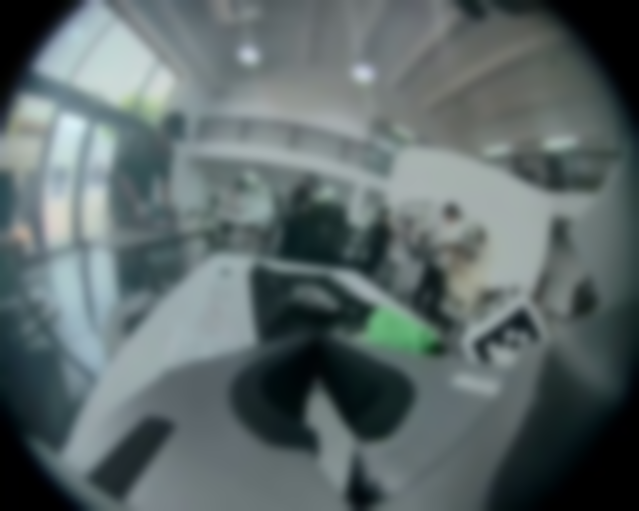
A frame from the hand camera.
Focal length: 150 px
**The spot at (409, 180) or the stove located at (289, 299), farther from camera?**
the spot at (409, 180)

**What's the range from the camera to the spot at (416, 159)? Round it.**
approximately 2.8 metres

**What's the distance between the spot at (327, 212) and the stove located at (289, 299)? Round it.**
approximately 1.1 metres

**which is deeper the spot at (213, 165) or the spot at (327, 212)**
the spot at (213, 165)

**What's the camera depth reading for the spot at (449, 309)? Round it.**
approximately 1.9 metres

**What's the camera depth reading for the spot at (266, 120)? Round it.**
approximately 3.3 metres

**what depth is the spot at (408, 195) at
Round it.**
approximately 3.2 metres

